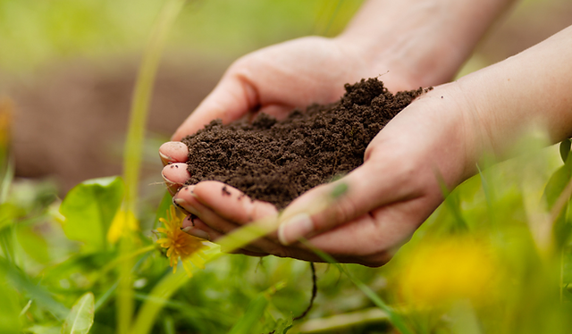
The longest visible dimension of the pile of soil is 0.13m.
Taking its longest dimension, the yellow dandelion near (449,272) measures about 0.04m.
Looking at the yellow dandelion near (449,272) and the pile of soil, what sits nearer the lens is the yellow dandelion.
